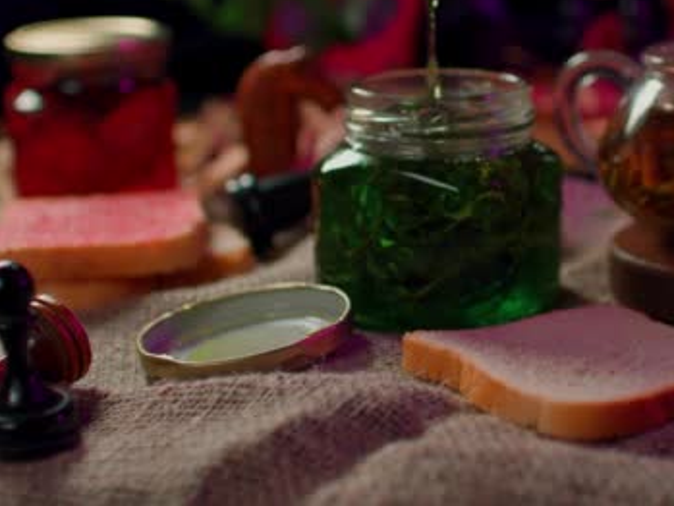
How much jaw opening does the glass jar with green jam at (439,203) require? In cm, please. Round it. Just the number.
9

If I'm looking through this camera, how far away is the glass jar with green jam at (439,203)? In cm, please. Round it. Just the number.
82

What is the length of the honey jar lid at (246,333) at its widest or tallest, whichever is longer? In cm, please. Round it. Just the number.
8

